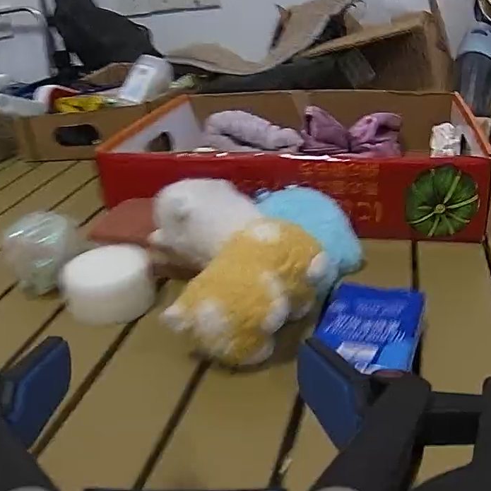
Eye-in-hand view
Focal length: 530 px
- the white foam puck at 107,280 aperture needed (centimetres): 6.4
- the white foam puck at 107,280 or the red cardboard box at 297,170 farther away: red cardboard box
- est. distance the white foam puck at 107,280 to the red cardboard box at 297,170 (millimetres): 164
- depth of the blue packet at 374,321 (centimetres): 26.2
